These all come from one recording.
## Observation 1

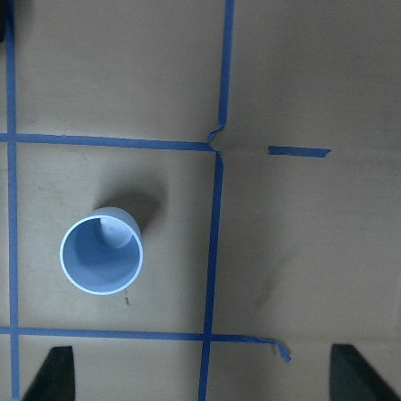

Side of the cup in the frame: left.
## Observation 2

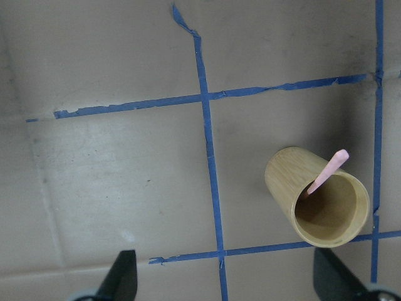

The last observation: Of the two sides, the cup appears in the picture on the right.
